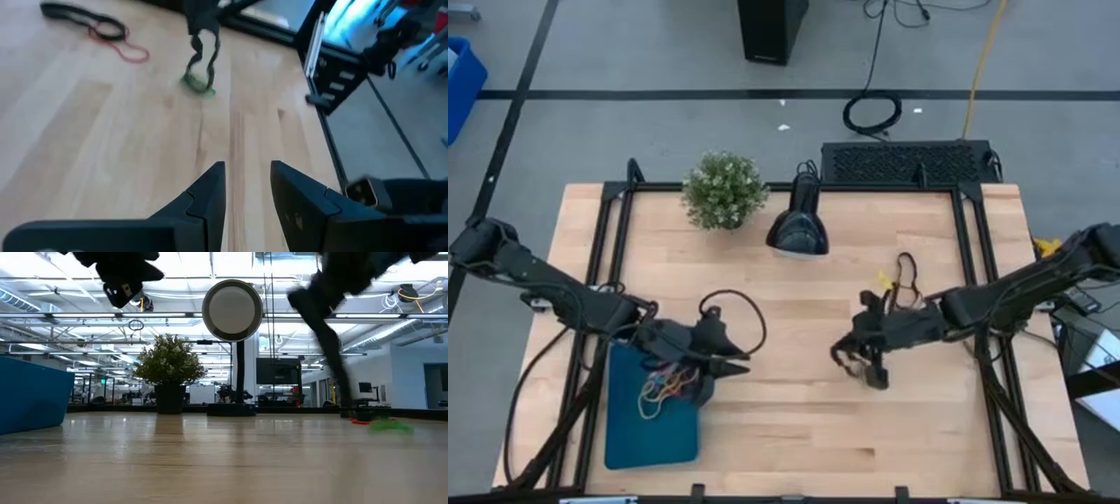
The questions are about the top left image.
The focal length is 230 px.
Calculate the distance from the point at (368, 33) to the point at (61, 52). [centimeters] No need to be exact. About 399 centimeters, straight-line.
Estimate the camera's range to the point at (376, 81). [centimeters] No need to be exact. The point at (376, 81) sits about 251 centimeters away.
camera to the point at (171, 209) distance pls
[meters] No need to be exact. Depth: 0.06 meters.
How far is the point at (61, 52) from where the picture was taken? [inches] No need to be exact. About 14 inches from the camera.
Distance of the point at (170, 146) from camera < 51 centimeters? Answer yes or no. Yes
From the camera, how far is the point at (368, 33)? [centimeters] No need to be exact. The depth is 331 centimeters.
